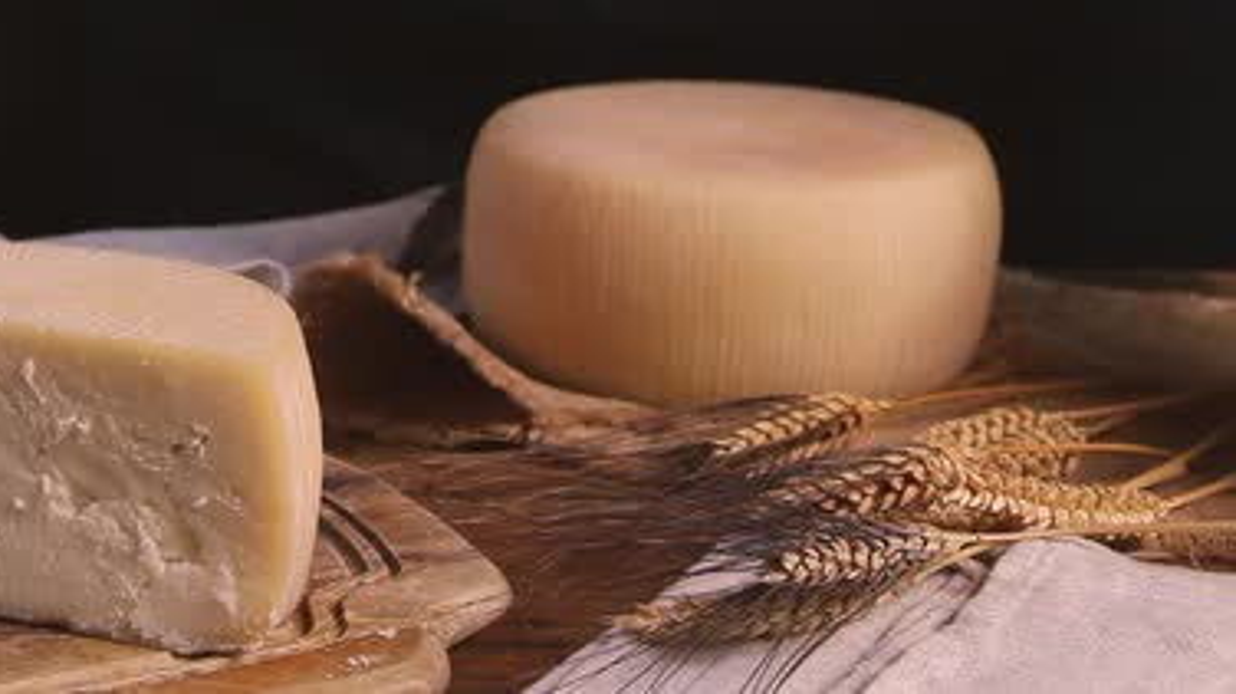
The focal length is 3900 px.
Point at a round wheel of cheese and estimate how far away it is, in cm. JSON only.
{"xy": [728, 241], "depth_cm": 114.8}
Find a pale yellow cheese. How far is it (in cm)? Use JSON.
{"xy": [4, 435], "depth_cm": 99.3}
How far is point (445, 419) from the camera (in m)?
1.155
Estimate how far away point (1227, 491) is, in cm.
111.1
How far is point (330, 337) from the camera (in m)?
1.186
